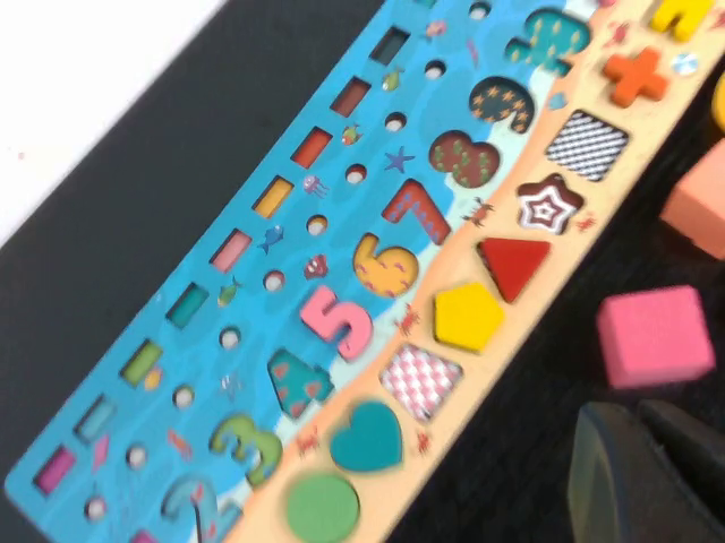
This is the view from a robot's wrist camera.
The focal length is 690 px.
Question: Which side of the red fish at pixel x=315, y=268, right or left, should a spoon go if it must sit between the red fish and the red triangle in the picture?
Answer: right

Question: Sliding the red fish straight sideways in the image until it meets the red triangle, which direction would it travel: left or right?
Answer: right

